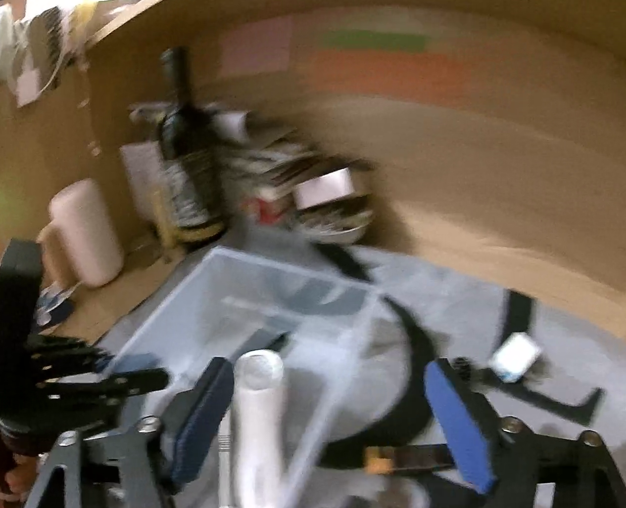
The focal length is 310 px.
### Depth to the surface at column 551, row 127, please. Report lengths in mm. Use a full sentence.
From the viewpoint of this photo, the surface at column 551, row 127 is 248mm away.

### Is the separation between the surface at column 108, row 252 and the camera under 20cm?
no

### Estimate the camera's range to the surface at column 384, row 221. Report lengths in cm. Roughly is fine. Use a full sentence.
The distance between the lens and the surface at column 384, row 221 is 44cm.

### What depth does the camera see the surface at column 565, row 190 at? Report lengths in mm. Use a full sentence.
The surface at column 565, row 190 sits 271mm from the camera.

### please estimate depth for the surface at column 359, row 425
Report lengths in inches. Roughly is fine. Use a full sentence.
Along the camera's viewing axis, the surface at column 359, row 425 is 8in out.

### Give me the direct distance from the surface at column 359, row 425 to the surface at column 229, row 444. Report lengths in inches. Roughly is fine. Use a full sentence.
The surface at column 359, row 425 and the surface at column 229, row 444 sit about 4in from each other.

